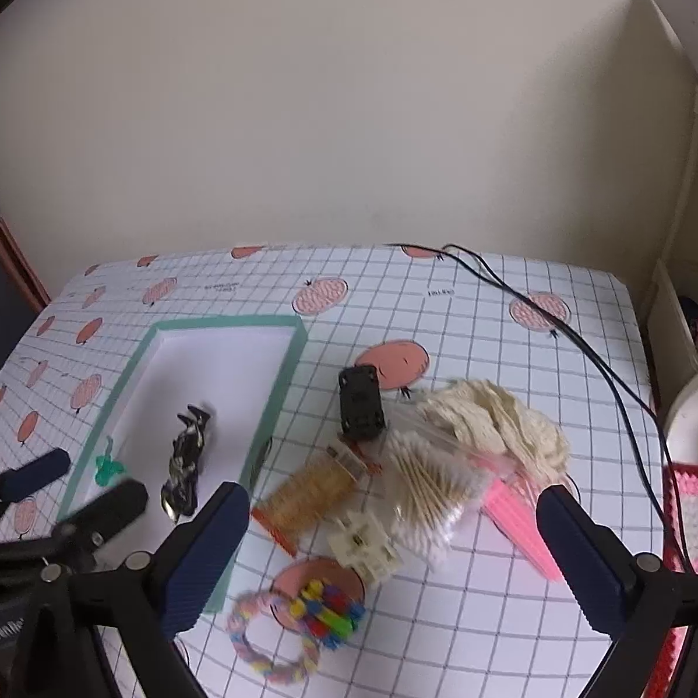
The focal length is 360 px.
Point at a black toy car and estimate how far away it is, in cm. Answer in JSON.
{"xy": [362, 404], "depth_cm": 29.8}
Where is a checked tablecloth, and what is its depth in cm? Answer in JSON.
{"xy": [500, 641], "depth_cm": 17.4}
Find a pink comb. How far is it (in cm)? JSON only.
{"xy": [518, 522], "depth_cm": 21.2}
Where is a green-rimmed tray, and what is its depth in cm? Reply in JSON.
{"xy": [279, 397], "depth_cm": 34.5}
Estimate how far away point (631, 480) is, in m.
0.215
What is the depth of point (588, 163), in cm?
34.3
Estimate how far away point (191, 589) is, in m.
0.062
